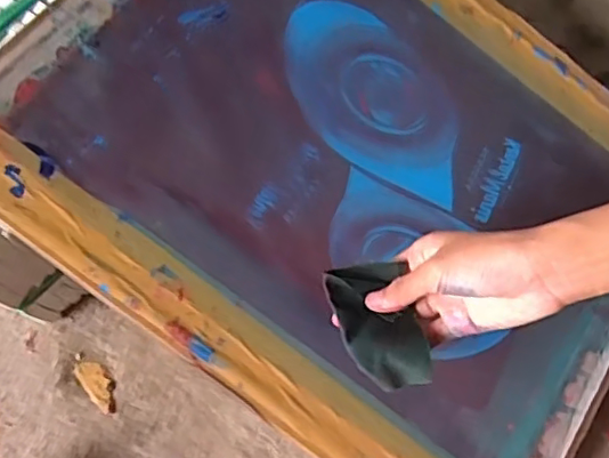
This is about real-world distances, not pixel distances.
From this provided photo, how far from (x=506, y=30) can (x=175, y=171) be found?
0.947ft

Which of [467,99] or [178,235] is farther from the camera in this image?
[467,99]

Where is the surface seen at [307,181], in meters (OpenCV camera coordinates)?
(0.002, -0.034, 0.467)

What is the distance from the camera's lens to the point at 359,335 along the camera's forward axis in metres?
0.403

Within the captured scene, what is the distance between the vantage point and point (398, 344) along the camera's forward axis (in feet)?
1.324

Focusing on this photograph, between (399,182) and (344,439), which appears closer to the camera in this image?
(344,439)

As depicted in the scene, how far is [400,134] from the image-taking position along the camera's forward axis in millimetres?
488

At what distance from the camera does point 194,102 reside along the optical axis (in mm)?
466

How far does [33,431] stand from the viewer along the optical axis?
0.535 m

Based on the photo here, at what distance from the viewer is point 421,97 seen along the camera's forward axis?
0.498 meters

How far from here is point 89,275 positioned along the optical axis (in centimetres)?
42.5

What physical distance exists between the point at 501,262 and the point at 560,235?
0.035 meters

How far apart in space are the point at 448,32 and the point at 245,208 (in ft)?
0.719

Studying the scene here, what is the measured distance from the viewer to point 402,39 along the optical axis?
1.660ft

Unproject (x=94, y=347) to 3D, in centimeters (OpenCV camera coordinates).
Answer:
(-17.5, 9.9, 56.2)

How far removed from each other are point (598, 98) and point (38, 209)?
0.430 metres

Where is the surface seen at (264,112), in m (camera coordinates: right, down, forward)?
(-0.028, -0.083, 0.475)

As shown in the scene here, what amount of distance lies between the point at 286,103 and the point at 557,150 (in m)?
0.215

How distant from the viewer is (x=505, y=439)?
17.43 inches

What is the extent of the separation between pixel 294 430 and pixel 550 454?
0.598 ft

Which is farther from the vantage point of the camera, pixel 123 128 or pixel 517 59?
pixel 517 59
